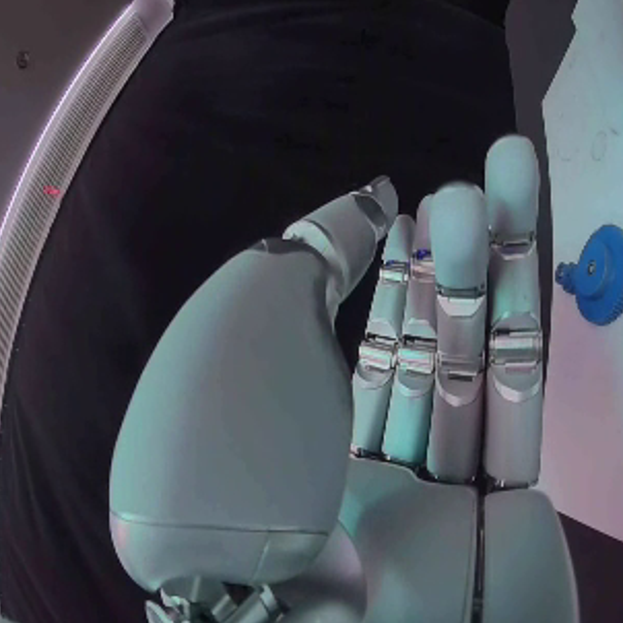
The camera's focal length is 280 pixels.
From the look of it, the spot at <537, 143> is 26.5 centimeters from the camera.
From the look of it, the spot at <351, 159> is 60.7 centimeters from the camera.
From the look of it, the spot at <232, 7> is 89.2 centimeters from the camera.
